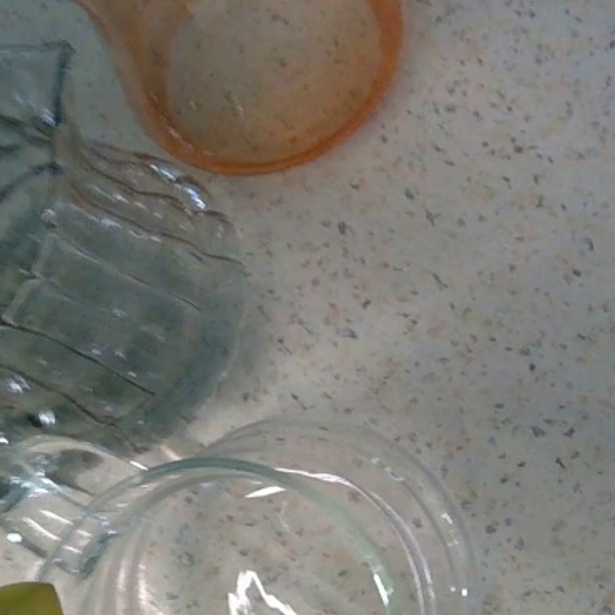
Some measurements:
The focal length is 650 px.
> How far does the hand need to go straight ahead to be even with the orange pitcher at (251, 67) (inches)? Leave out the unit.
8.1
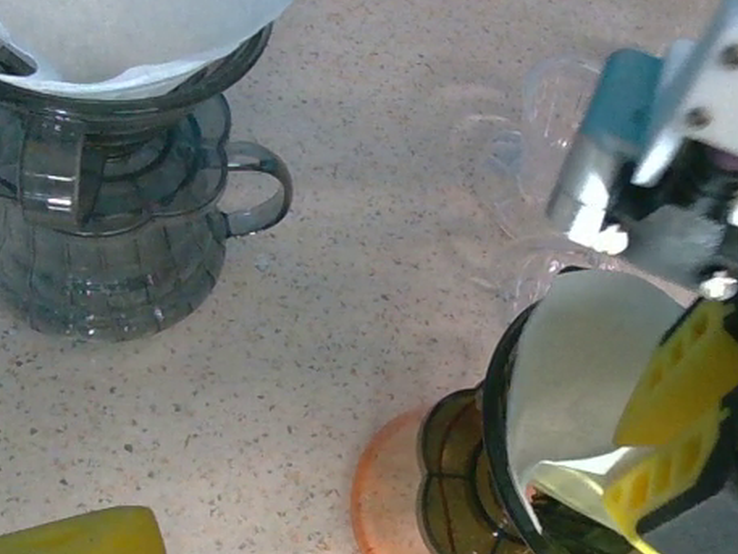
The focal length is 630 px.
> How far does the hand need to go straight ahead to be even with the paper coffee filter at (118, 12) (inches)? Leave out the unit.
6.7
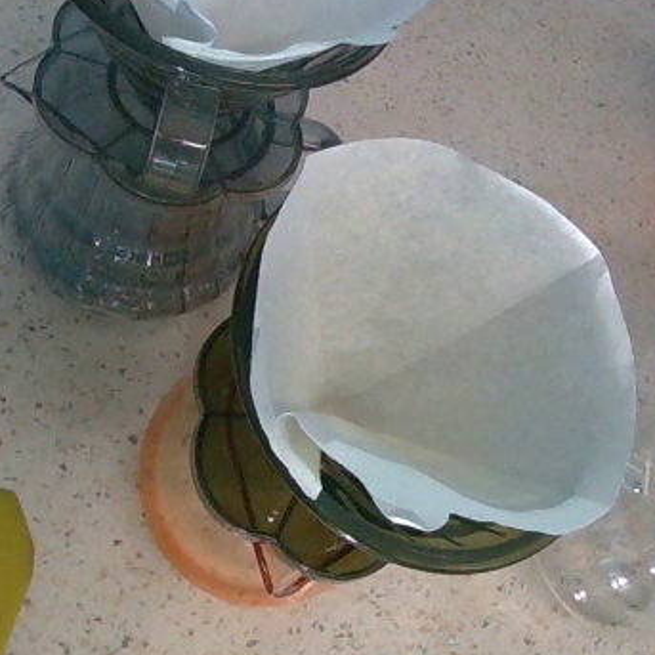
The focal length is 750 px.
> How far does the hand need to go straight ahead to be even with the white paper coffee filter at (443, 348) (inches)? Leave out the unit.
4.7
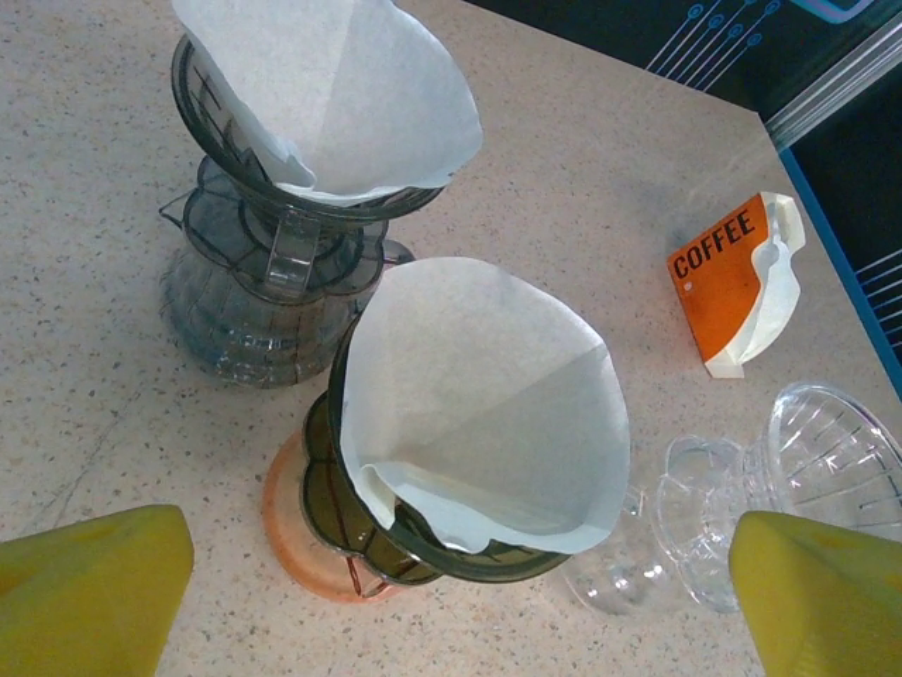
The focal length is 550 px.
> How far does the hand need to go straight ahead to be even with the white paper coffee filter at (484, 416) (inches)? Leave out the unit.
4.6
